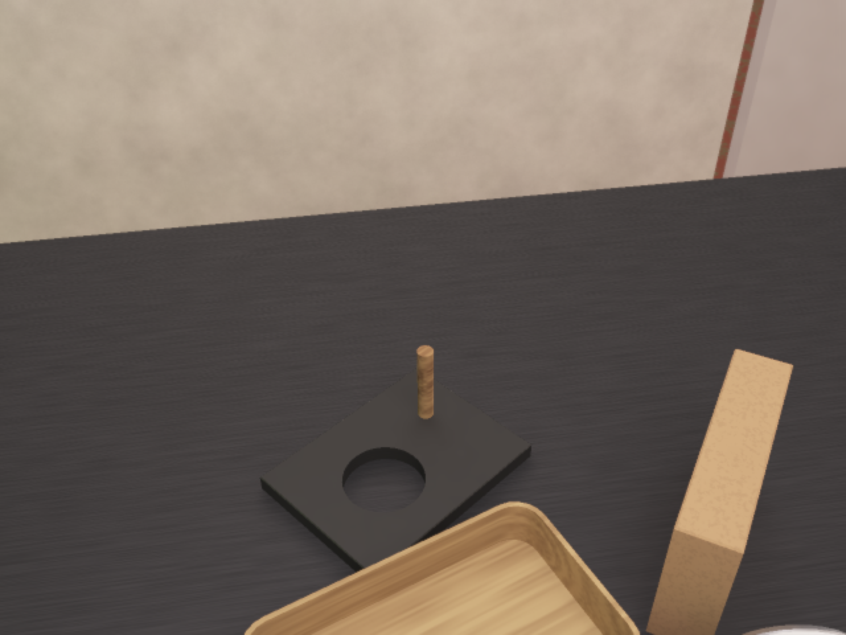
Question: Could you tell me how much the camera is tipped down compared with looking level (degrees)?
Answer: 40

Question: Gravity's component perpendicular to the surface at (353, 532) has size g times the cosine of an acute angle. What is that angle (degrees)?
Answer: 0

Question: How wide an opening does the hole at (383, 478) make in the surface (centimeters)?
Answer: 3.9

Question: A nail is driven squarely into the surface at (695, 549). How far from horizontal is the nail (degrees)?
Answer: 0

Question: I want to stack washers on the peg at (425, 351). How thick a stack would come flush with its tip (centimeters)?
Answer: 4.2

